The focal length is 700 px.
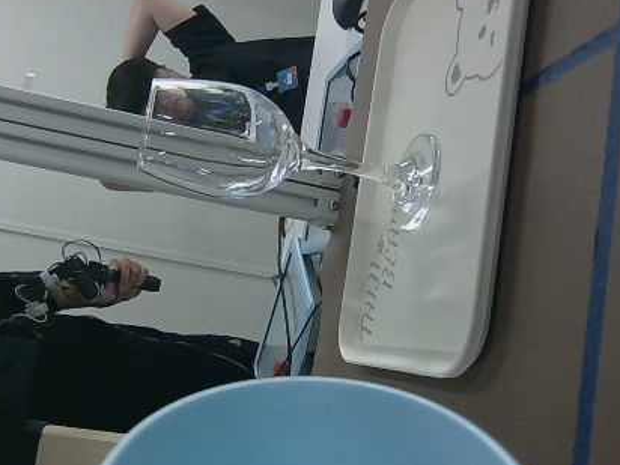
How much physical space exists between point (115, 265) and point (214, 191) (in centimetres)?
101.7

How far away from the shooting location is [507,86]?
0.394m

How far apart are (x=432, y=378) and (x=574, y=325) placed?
13.1cm

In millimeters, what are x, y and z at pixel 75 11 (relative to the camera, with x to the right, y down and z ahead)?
(-845, -799, 2518)

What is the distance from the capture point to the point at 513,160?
15.45 inches

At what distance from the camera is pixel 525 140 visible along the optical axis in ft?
1.261

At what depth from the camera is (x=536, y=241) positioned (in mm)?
356

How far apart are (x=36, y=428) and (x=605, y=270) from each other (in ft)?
3.571

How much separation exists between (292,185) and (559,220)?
13.73 inches

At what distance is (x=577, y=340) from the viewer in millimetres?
310

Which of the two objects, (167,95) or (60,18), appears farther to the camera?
(60,18)

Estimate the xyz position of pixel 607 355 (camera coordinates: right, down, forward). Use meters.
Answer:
(0.120, 0.050, 0.291)

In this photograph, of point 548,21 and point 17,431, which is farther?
point 17,431

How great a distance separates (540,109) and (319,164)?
15.8 centimetres

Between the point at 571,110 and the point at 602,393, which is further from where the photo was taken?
the point at 571,110

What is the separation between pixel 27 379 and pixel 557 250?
1.026 metres

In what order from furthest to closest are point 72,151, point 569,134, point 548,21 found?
1. point 72,151
2. point 548,21
3. point 569,134

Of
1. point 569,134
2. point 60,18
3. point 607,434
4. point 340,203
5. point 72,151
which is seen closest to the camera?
point 607,434

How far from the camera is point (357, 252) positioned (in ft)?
1.926

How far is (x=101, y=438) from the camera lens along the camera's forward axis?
3.876ft

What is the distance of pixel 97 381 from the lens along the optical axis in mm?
1543

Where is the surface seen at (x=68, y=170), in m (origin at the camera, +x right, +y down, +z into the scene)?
(-0.218, -0.056, 0.621)

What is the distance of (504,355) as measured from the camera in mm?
361
